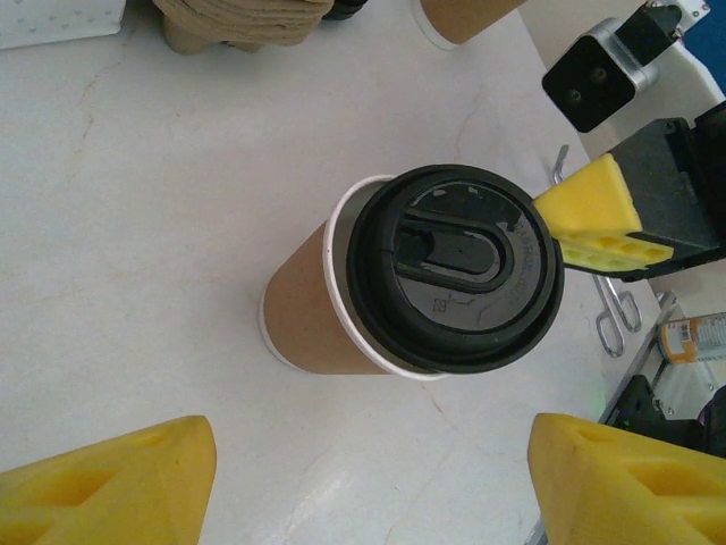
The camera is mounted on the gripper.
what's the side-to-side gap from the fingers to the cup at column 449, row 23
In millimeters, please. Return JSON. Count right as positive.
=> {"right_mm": 74}
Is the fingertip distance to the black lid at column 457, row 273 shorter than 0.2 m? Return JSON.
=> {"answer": true}
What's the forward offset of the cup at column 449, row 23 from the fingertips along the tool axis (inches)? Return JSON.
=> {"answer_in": 15.5}
